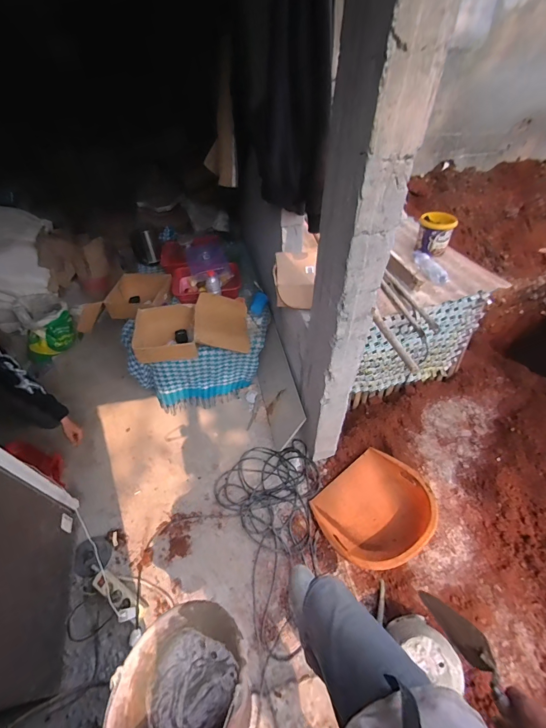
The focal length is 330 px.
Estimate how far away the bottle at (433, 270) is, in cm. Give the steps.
Edge pixels: (414, 251), (445, 284)
True size ≈ 20.7 cm
Size in pixels = sqrt((445 - 414)^2 + (284 - 251)^2) = 45 px
Distance = focal length * true size / size in pixels = 330 * 20.7 / 45 = 151.8 cm
